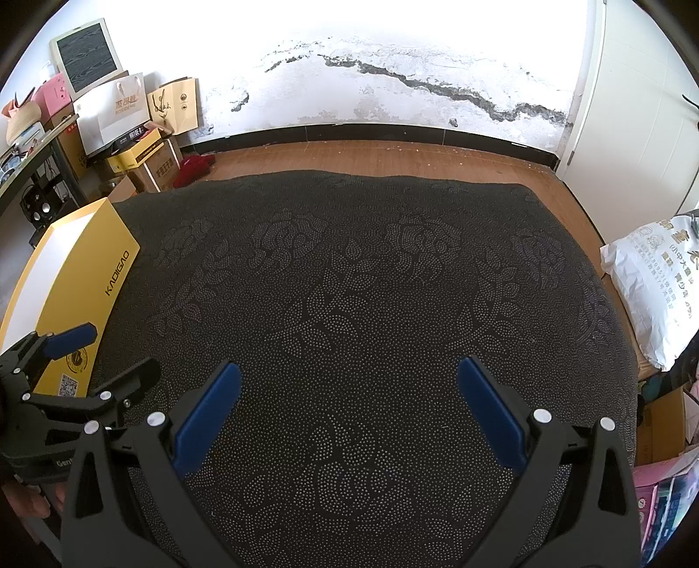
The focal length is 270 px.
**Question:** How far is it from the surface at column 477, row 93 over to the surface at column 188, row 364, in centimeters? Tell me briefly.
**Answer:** I'd say 161.5cm.

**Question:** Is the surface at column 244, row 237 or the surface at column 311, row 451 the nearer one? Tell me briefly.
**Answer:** The surface at column 311, row 451 is closer to the camera.

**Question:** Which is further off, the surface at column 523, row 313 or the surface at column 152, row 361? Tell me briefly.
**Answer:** It would be the surface at column 523, row 313.

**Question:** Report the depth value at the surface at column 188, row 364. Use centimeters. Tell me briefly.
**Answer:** Somewhere near 21.9cm.

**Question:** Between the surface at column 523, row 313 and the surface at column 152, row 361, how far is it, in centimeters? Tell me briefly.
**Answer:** Straight line: 32.0cm.

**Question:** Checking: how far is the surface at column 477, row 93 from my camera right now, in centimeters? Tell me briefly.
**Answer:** Close to 103.8cm.

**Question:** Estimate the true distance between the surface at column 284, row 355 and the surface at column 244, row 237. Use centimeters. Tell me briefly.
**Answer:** Looks like 16.9cm.

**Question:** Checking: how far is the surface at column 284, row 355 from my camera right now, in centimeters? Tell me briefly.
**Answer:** I'd estimate 22.6cm.

